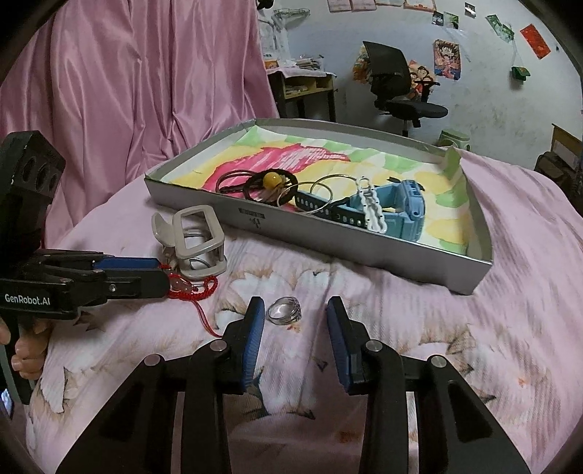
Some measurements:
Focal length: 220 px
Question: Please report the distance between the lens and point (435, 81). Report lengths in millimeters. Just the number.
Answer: 1212

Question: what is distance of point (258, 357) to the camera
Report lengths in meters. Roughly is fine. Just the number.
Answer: 0.10

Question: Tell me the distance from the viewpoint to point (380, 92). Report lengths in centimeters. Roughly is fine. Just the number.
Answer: 123

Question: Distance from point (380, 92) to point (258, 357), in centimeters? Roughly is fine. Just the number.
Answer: 173

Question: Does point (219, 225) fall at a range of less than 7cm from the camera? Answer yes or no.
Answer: no

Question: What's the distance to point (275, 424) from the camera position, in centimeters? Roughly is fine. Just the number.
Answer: 8

